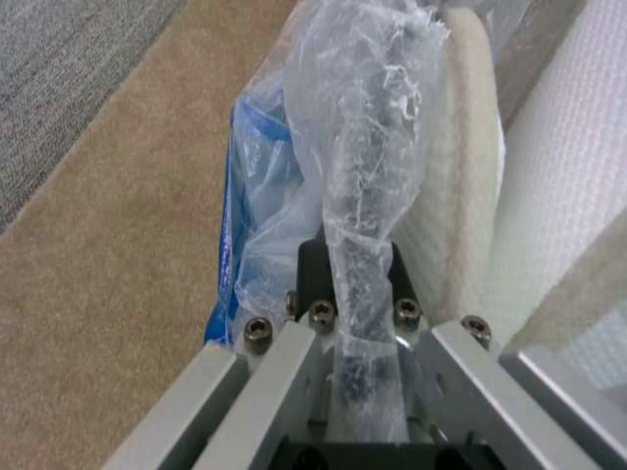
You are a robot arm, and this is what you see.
[INFO] the surface at (110, 315) to the surface at (170, 360) dist: 76mm
[INFO] farthest of the surface at (110, 315) and the surface at (23, 72): the surface at (23, 72)
[INFO] the surface at (196, 273) camera depth: 383mm
[INFO] distance camera to the surface at (170, 360): 340mm
